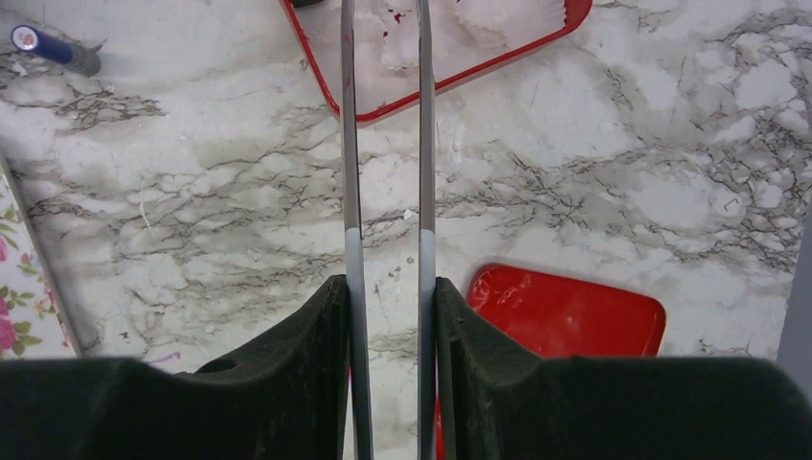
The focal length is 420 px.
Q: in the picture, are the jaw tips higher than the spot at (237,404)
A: yes
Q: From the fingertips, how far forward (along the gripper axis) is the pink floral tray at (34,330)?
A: approximately 2.2 inches
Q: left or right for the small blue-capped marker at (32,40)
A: left
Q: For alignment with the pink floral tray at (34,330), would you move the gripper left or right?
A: left
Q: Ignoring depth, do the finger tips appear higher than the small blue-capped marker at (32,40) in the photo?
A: no
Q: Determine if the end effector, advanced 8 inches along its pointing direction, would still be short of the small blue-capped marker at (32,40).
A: no
